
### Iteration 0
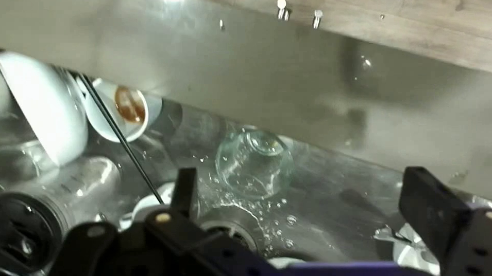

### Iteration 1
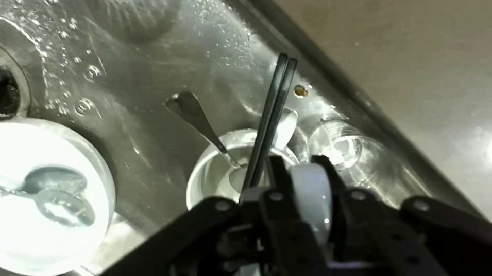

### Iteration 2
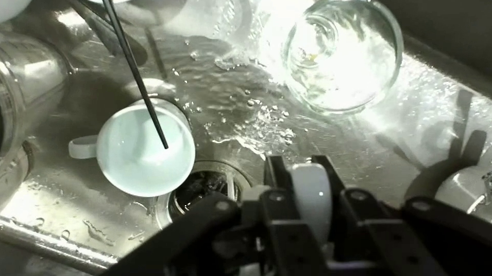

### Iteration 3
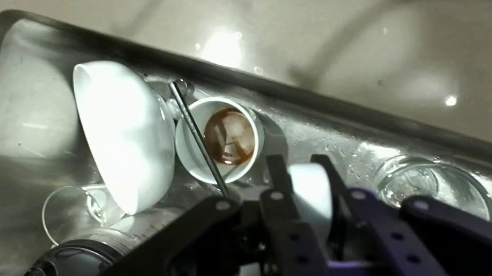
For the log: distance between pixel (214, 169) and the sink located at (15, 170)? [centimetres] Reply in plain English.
In the real scene, pixel (214, 169) and the sink located at (15, 170) are separated by 20.5 cm, point to point.
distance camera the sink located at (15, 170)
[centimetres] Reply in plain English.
In this image, the depth of the sink located at (15, 170) is roughly 37.8 cm.
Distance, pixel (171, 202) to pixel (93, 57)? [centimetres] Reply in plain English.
Pixel (93, 57) lies at a distance from pixel (171, 202) of about 19.6 cm.
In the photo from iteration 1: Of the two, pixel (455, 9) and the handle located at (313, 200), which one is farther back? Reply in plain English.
For pixel (455, 9) versus the handle located at (313, 200), the deeper object is pixel (455, 9).
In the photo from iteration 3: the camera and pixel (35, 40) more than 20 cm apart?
yep
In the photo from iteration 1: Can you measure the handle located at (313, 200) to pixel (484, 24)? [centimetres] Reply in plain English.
As the crow flies, the handle located at (313, 200) to pixel (484, 24) is 29.3 cm.
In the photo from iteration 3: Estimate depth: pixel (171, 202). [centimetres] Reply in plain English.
In camera coordinates, pixel (171, 202) has a depth of 46.8 cm.
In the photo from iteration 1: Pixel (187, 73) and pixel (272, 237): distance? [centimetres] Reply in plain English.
Going straight from pixel (187, 73) to pixel (272, 237) covers 30.5 cm.
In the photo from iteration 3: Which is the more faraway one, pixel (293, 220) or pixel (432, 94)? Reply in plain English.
Of the pair pixel (293, 220) and pixel (432, 94), the one farther out is pixel (432, 94).
